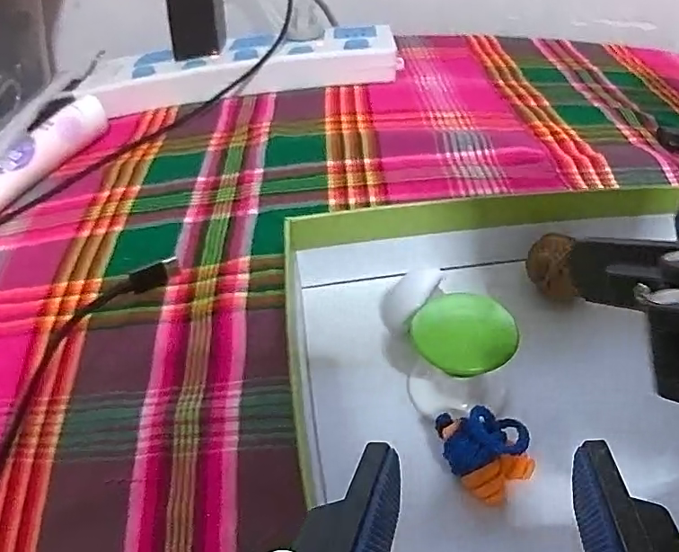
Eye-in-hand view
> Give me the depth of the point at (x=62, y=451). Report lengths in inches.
7.1 inches
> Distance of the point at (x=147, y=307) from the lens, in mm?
230 millimetres
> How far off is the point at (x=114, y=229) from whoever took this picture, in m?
0.276 metres
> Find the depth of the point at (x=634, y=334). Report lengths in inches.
7.6 inches
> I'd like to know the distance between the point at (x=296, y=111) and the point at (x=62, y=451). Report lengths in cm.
25.6 centimetres
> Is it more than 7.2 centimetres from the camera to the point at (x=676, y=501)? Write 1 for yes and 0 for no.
1
